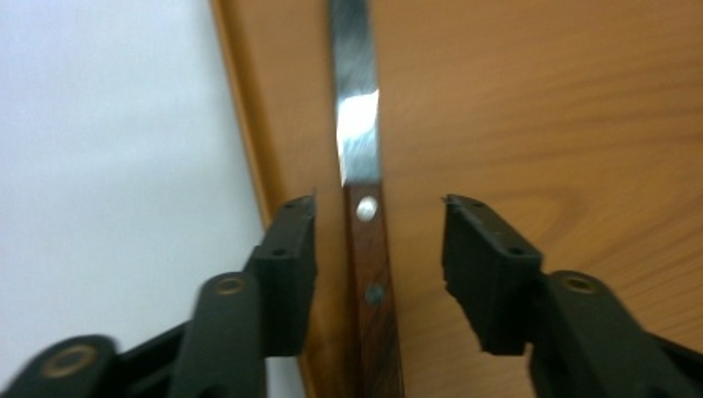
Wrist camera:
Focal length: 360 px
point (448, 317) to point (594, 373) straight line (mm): 86
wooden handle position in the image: (370, 274)
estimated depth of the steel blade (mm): 130
